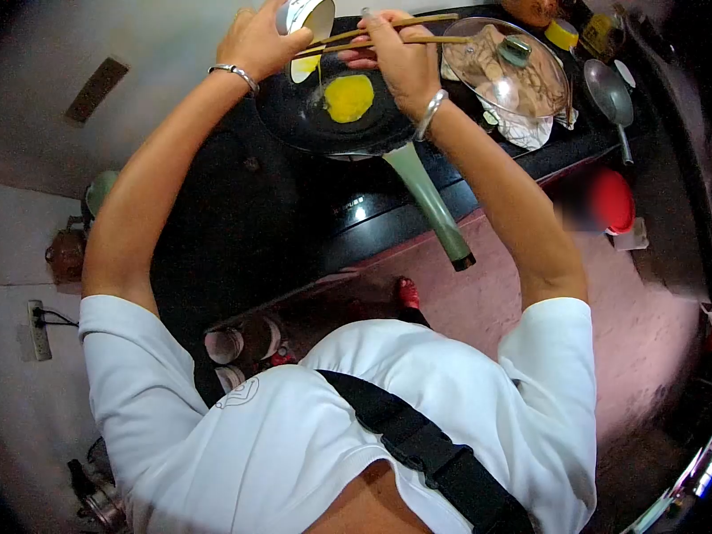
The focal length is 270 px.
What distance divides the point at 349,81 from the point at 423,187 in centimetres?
29.8

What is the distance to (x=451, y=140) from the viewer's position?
214mm

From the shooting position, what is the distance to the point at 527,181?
0.201 meters

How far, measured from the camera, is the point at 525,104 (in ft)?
1.442

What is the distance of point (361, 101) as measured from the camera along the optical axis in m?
0.456

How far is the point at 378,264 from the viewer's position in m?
1.257

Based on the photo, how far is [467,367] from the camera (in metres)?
0.199

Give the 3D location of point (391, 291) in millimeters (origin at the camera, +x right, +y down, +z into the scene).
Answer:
(166, 116, 1279)

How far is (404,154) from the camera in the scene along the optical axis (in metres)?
0.359

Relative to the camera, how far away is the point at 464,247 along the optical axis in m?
0.328

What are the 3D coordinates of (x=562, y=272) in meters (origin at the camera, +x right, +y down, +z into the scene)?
(0.195, 0.006, 0.204)

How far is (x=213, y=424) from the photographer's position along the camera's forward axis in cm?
16.3

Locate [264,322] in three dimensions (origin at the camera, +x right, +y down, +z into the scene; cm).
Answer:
(-35.7, 21.6, 100.9)
